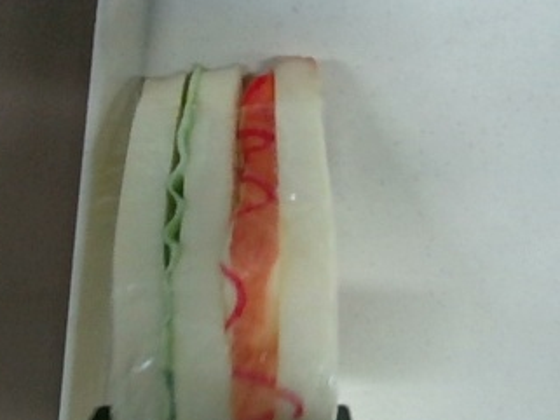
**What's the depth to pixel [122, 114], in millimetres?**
Approx. 186 mm.

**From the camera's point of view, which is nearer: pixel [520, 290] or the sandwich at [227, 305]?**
The sandwich at [227, 305].

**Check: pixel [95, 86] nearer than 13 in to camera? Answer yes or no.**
Yes.

